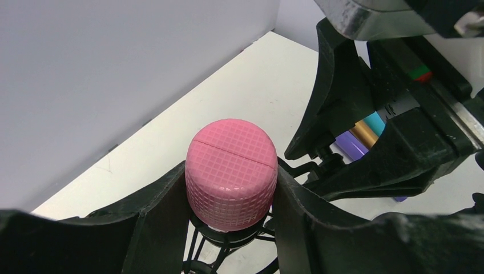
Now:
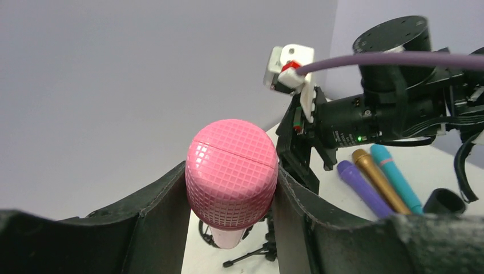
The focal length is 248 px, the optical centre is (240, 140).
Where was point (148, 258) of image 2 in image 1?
on the gripper
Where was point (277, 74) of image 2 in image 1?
out of view
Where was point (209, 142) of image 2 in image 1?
moved
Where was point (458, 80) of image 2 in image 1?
moved
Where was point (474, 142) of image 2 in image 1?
moved
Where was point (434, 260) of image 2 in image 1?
on the gripper
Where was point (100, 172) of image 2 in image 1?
out of view
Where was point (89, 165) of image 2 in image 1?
out of view
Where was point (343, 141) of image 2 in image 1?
moved
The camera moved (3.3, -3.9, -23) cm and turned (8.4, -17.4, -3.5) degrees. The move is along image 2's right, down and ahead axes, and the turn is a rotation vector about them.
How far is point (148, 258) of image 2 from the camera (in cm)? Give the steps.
Same point in image 1: it moves with the camera, so can't triangulate
Depth ≈ 7.5 cm
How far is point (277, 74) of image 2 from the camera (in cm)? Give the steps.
Same point in image 1: out of view, so can't triangulate
Depth ≈ 23.3 cm
